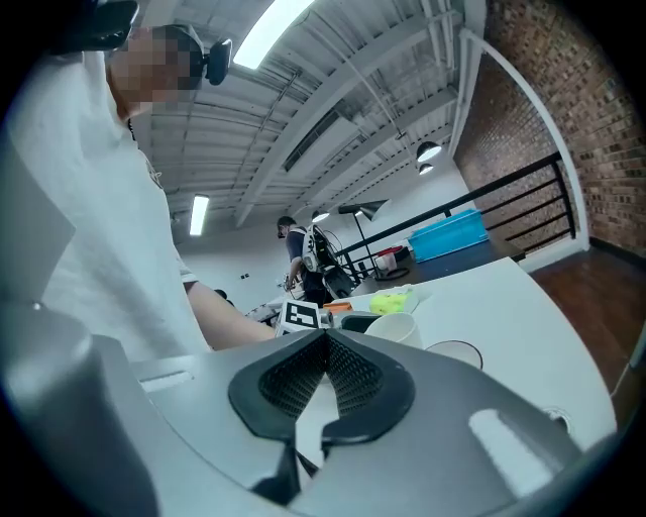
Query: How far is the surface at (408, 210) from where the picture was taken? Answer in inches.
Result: 190.6in
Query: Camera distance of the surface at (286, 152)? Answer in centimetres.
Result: 214.5cm
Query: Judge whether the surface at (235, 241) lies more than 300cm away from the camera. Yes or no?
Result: Yes
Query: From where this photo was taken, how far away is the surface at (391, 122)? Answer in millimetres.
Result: 2499mm
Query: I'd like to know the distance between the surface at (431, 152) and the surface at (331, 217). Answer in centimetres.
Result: 380.7cm
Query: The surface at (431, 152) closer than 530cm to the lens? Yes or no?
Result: Yes
